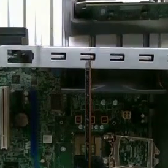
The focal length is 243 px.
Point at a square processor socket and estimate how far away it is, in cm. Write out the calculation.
Pixel: (135, 153)
Edge pixels: (112, 153), (157, 158)
Size in the image = √((157 - 112)² + (158 - 153)²) = 45 px
Physical size ≈ 6.1 cm
Depth = focal length × physical size / size in the image = 243 × 6.1 / 45 = 32.9 cm
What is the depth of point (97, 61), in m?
0.183
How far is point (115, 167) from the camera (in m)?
0.342
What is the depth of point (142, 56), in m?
0.182
